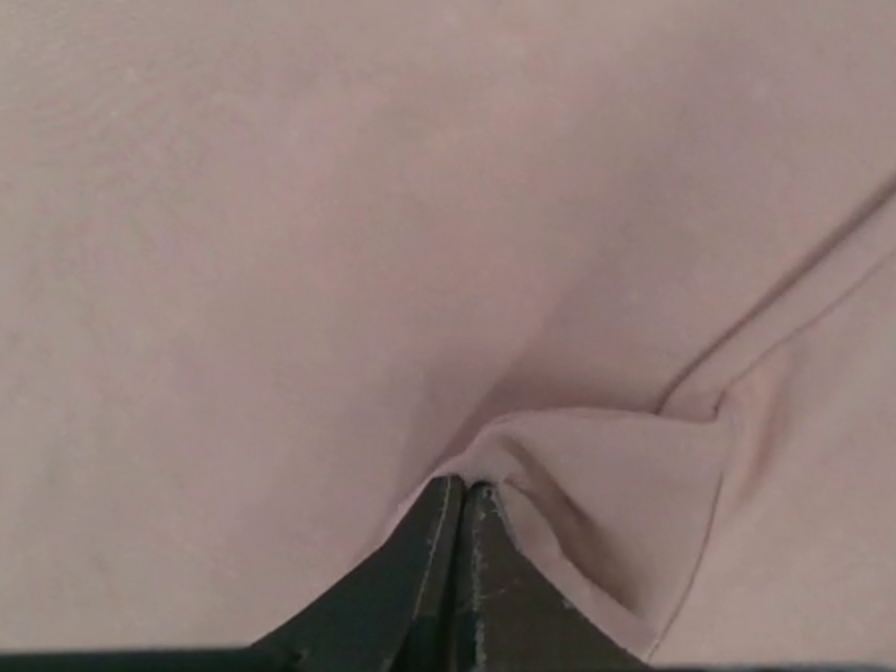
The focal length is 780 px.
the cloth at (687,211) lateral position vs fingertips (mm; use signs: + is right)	+49
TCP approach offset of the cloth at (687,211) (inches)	2.5
